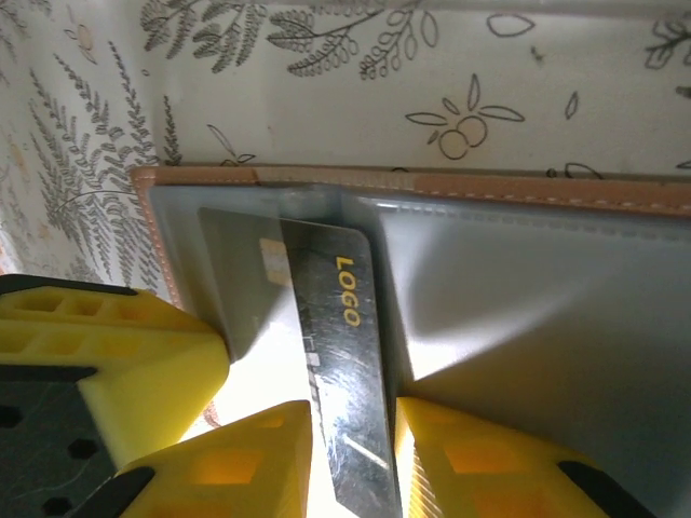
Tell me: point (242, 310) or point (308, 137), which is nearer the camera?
point (308, 137)
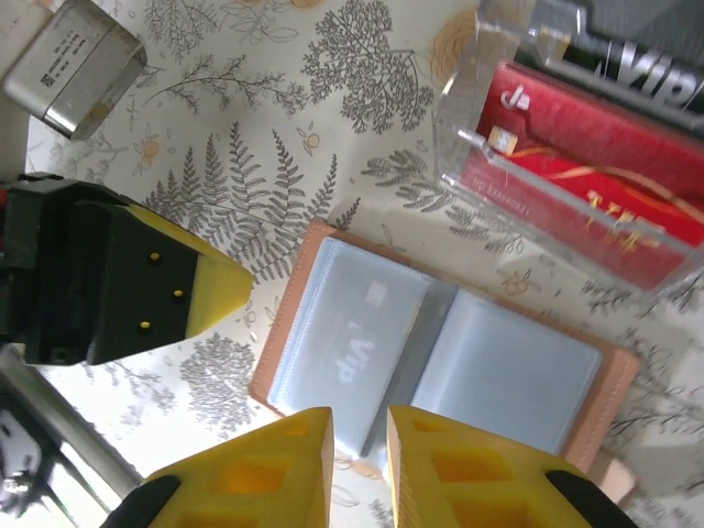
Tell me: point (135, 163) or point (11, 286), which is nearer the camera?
point (11, 286)
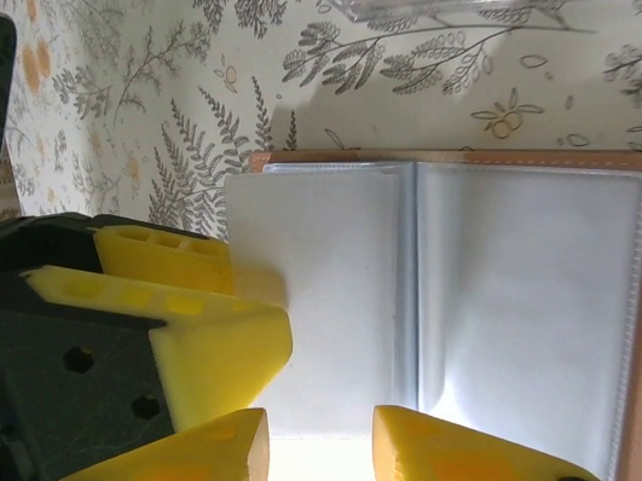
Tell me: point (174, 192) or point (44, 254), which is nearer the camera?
point (44, 254)
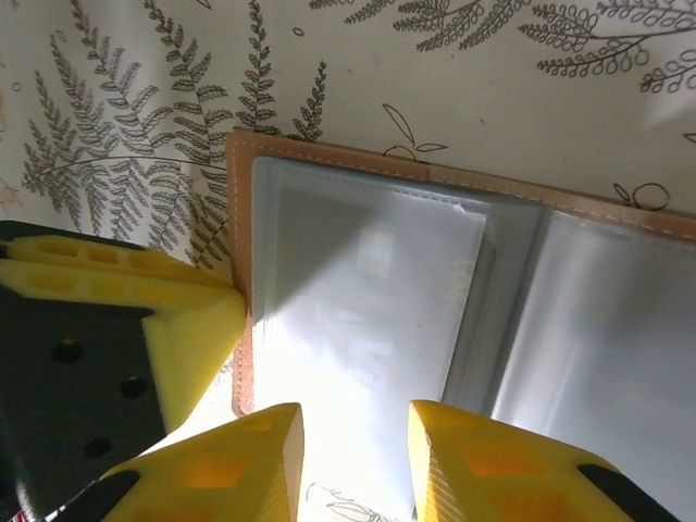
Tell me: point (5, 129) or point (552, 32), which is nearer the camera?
point (552, 32)
